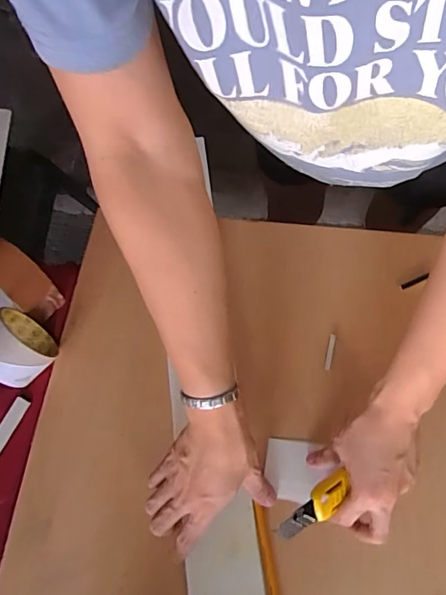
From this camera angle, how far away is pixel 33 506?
539 millimetres

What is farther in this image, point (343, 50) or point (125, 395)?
point (125, 395)

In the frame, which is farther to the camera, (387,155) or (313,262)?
(313,262)

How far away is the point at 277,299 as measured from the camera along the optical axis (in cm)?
56.1

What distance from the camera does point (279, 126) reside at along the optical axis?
36.1cm

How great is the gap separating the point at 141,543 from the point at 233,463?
0.165 meters

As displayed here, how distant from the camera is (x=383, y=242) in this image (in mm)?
556

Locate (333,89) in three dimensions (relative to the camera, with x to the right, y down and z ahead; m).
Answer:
(0.076, -0.141, 0.298)

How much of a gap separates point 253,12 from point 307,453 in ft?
1.370

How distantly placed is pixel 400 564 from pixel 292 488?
13.7cm

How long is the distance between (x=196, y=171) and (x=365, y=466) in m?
0.301

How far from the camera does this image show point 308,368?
522 millimetres

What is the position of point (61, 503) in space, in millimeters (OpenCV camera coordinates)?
(-170, 225, 530)

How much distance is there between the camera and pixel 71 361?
0.578m

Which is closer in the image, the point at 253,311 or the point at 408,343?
the point at 408,343

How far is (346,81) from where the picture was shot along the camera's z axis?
0.291m

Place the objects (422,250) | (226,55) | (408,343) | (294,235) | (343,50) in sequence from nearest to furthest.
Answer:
(343,50)
(226,55)
(408,343)
(422,250)
(294,235)

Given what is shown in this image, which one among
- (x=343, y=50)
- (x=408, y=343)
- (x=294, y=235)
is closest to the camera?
(x=343, y=50)

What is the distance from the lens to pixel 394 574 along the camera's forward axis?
0.449 m

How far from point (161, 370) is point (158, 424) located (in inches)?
2.55

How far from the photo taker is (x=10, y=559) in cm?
52.6

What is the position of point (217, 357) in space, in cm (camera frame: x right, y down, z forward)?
(-0.2, 5.2, 39.7)

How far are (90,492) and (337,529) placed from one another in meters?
0.273
